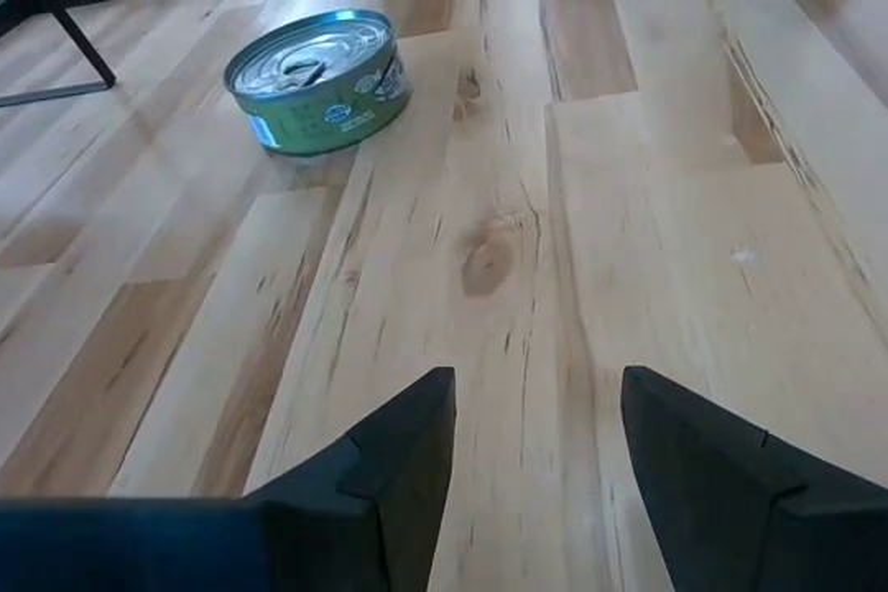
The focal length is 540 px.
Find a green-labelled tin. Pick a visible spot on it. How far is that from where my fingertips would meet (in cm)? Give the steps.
Where the fingertips would meet: at (546, 394), depth: about 11.0 cm
Green-labelled tin: at (319, 81), depth: about 23.4 cm
Forward = object depth - fingertip depth = 23.4 - 11.0 = 12.4 cm
Right of the fingertips: about -8.8 cm
Down from the fingertips: about -11.6 cm
Straight-line distance = sqrt(forward^2 + right^2 + down^2) = sqrt(12.4^2 + (-8.8)^2 + (-11.6)^2) = 19.1 cm
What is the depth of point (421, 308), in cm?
17.9
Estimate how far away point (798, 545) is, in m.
0.054
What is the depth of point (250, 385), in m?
0.170
